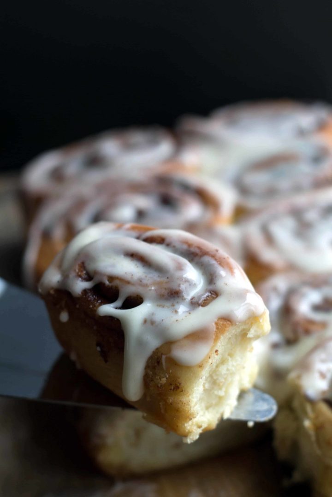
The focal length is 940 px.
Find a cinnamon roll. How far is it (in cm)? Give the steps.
Position in the image: (157, 321)
Edge pixels: (66, 248), (243, 389)
Span in pixels = √((243 − 66)² + (389 − 248)²) = 226 px
Physical span ≈ 8.2 cm
Depth = focal length × physical span / span in pixels = 940 × 8.2 / 226 = 34.1 cm
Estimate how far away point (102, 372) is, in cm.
35.6
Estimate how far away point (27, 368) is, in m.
0.380
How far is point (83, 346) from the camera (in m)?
0.360
